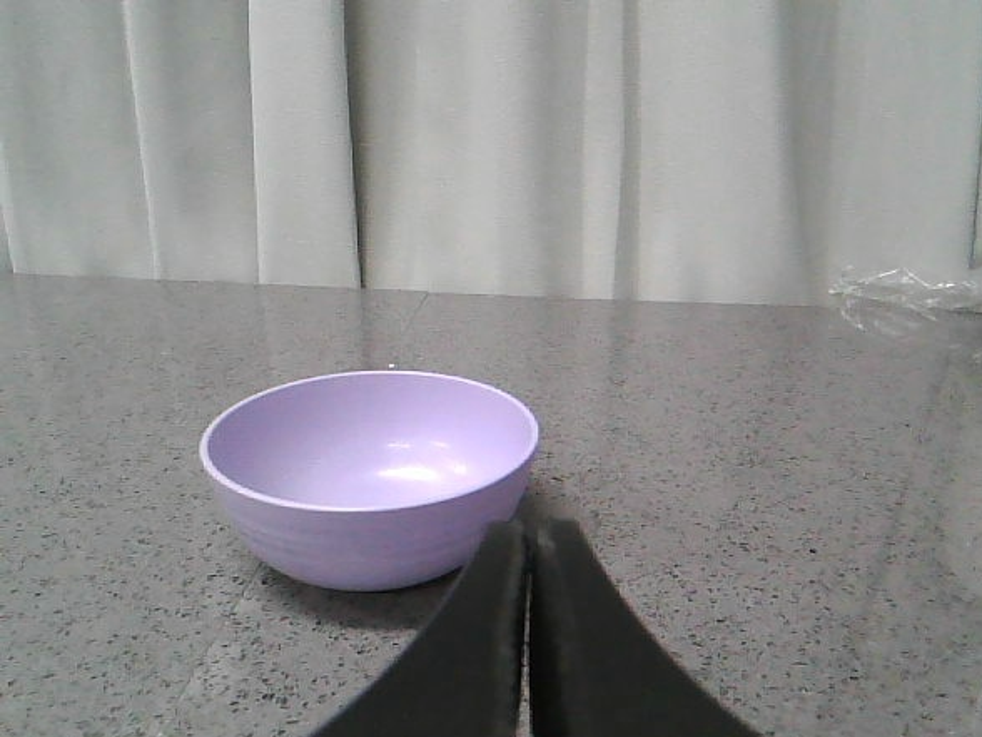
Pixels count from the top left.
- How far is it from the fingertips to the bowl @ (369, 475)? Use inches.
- The fingertips are 10.8 inches from the bowl @ (369, 475).
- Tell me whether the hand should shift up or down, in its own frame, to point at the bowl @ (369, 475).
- For pointing at the bowl @ (369, 475), the required vertical shift in the gripper's own frame is down.
